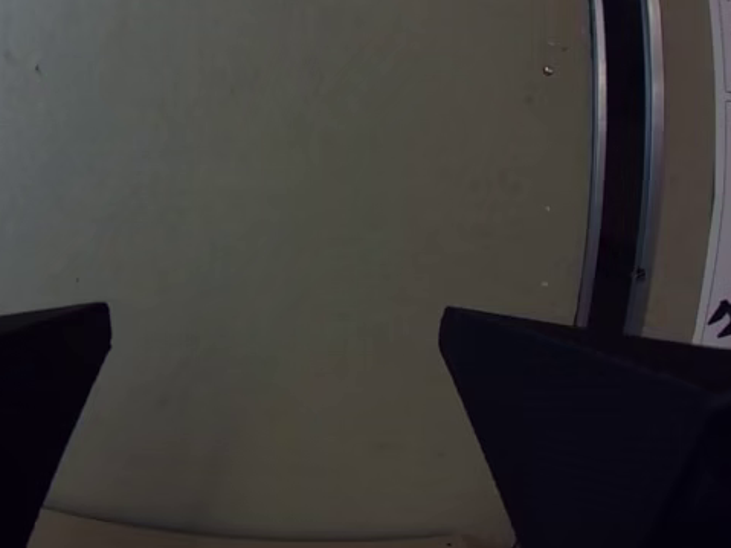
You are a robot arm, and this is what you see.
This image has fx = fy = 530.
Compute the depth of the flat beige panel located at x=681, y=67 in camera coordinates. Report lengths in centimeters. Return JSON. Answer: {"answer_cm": 56.8}
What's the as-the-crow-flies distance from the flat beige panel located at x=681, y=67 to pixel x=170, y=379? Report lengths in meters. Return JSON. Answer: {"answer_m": 0.747}
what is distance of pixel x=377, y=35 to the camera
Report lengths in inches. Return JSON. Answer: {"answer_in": 20.5}
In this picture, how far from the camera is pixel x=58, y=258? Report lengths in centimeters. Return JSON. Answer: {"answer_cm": 51.2}
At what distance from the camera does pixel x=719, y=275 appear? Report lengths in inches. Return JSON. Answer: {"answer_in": 25.0}
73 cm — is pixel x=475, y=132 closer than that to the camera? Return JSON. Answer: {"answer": true}
